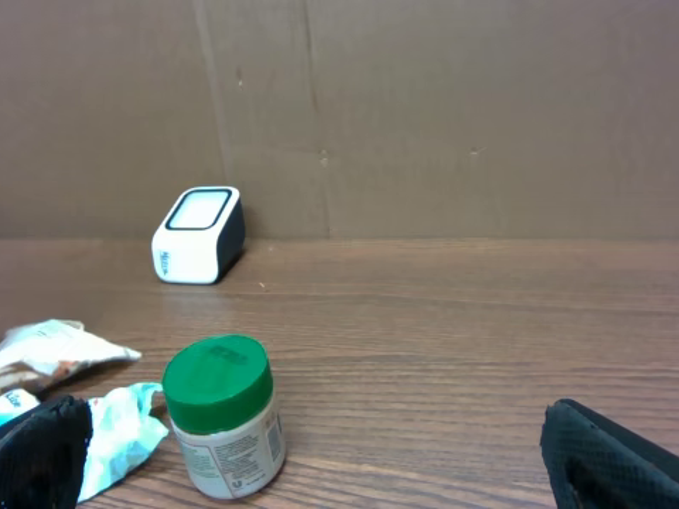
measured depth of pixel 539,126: 541 millimetres
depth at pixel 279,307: 499 millimetres
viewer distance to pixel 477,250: 583 millimetres
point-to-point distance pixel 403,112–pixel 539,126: 159 millimetres
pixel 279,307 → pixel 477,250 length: 260 millimetres
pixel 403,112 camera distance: 569 millimetres
